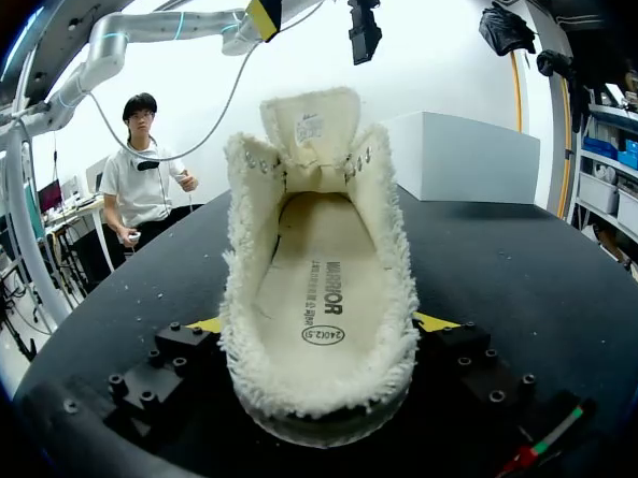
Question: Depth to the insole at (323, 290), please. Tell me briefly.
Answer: Around 4.6 inches.

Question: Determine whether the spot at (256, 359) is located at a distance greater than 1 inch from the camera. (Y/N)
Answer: Y.

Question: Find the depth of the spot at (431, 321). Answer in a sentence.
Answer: The camera is 3.4 inches from the spot at (431, 321).

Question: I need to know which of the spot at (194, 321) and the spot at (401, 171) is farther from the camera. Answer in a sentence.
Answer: It would be the spot at (401, 171).

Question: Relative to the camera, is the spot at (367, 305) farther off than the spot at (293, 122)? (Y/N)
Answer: N.

